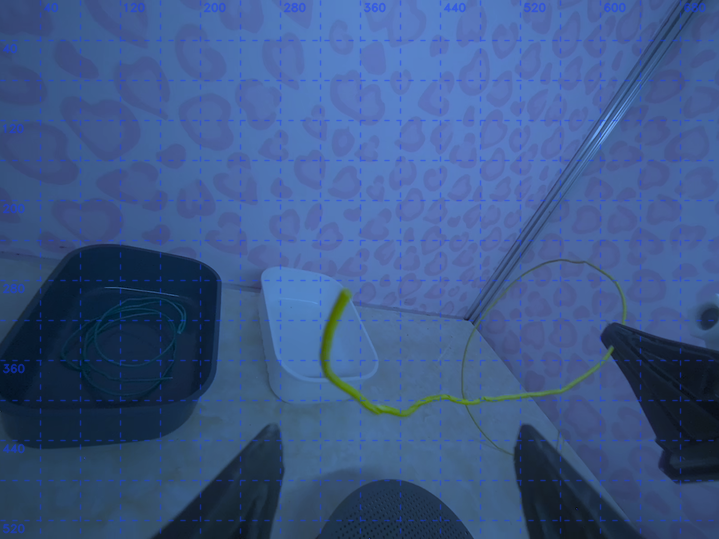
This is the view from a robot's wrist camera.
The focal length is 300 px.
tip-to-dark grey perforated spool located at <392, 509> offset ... left by 0.1 centimeters, down by 25.5 centimeters and forward by 11.2 centimeters
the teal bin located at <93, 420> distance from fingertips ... 31.2 centimeters
